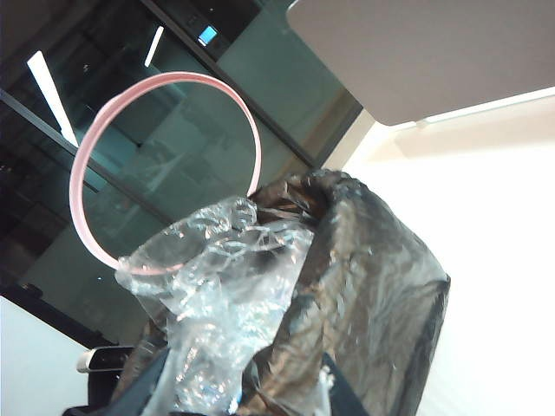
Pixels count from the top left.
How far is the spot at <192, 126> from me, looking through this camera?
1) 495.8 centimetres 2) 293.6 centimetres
2) 293.6 centimetres

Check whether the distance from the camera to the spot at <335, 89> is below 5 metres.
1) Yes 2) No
1) Yes

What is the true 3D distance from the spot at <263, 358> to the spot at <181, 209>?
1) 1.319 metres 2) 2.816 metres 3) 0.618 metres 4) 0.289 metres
2) 2.816 metres

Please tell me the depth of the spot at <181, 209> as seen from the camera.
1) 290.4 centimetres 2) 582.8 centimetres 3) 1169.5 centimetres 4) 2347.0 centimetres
1) 290.4 centimetres

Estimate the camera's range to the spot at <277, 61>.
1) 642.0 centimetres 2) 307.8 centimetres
2) 307.8 centimetres

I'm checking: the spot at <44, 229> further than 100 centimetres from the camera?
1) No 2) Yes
2) Yes

